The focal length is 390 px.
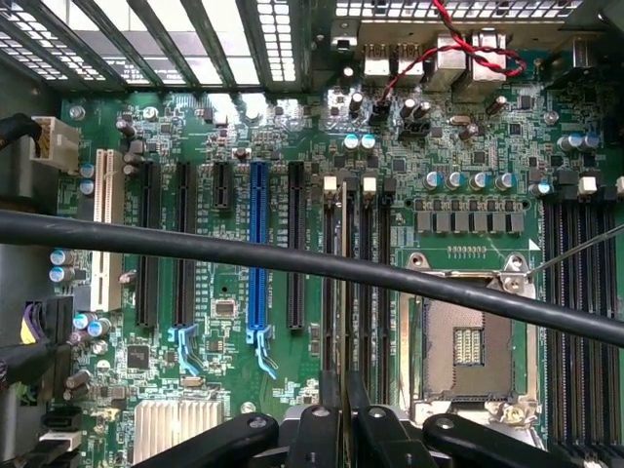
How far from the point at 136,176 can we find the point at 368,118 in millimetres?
136

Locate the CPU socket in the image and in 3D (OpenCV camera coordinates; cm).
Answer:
[467, 342], at (8.7, 5.8, 21.2)

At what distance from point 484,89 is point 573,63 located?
0.150 ft

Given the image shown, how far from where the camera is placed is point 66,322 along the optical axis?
20.8cm

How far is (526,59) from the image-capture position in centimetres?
21.1

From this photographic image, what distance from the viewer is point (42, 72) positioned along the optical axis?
0.199m

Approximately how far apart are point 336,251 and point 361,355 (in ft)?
0.193

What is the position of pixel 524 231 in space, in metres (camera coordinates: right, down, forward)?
(0.121, -0.004, 0.216)

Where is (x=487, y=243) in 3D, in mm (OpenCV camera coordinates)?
(100, 3, 216)

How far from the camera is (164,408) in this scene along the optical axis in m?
0.203

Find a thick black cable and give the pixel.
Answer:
[292, 258]

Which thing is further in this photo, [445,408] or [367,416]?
[445,408]

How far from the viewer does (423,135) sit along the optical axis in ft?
0.708

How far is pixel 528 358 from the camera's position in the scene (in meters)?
0.212

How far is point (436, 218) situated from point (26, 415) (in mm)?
243

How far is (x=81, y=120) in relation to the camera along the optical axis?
219 millimetres

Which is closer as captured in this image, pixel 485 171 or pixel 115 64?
pixel 115 64

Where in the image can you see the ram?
[344,244]

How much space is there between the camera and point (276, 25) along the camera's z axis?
0.159m
